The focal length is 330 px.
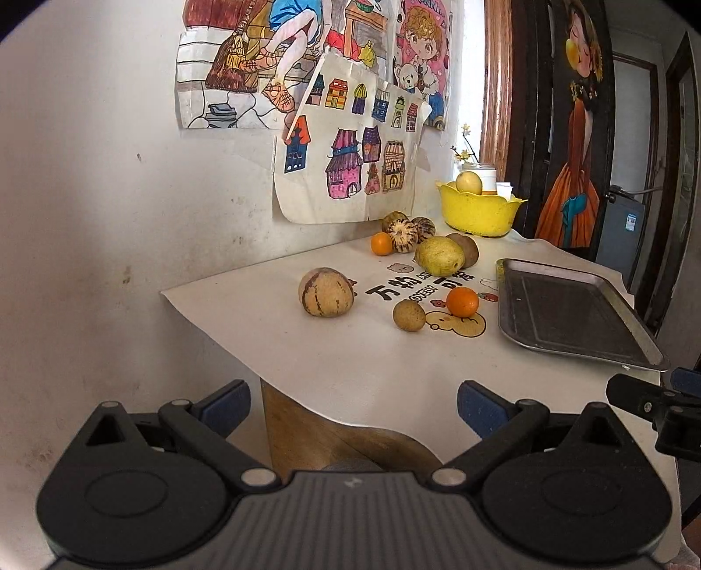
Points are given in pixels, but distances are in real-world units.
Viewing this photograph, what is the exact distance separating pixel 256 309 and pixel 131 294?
0.14 m

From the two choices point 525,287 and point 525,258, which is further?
point 525,258

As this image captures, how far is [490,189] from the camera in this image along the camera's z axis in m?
0.64

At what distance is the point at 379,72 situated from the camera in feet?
1.48

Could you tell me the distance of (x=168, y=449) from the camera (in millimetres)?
81

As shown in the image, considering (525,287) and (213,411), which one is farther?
(525,287)

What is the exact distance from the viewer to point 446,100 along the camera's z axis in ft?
2.14

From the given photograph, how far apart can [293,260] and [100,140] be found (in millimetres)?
287

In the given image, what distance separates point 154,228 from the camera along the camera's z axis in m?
0.29

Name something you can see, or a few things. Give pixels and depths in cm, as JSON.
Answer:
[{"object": "yellow-green pear", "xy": [439, 257], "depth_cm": 39.4}, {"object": "yellow bowl", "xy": [480, 211], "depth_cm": 62.3}, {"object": "empty metal tray", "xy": [570, 314], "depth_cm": 34.4}, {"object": "small brown fruit", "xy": [408, 315], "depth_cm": 27.9}, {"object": "striped tan melon", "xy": [327, 292], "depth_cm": 28.2}]

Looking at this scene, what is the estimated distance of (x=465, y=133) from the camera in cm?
72.0

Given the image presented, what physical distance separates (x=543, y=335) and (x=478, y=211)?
0.40m

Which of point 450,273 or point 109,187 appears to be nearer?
point 109,187

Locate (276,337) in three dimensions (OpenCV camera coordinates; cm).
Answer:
(-6.3, 2.7, 26.1)

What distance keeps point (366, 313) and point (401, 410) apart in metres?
0.13

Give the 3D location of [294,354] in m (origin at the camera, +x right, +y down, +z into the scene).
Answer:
(-0.045, 0.037, 0.245)

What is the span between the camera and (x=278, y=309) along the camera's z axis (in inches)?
11.95

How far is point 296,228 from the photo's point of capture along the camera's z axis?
449 millimetres
